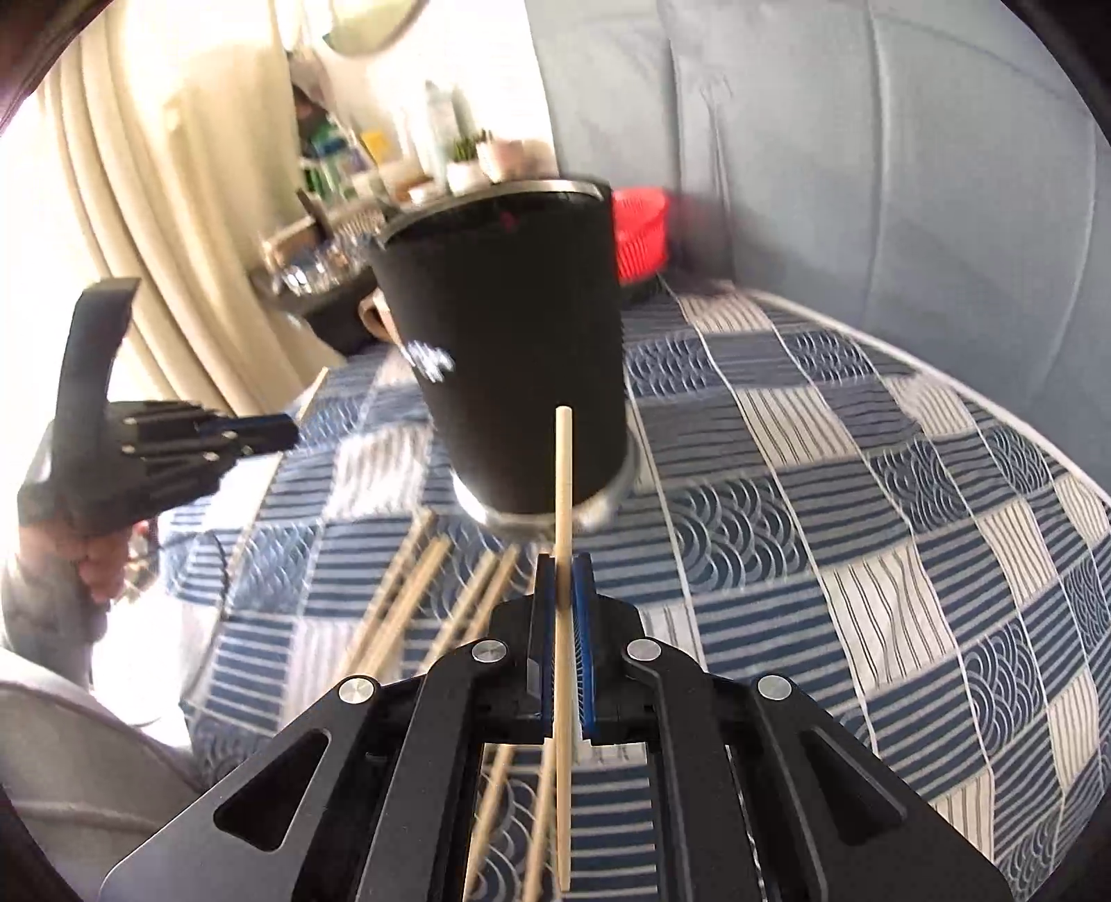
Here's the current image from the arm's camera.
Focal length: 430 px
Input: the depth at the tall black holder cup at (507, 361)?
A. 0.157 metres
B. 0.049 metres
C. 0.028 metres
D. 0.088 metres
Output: A
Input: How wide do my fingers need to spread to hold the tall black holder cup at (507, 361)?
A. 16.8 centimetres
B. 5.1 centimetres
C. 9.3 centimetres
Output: C
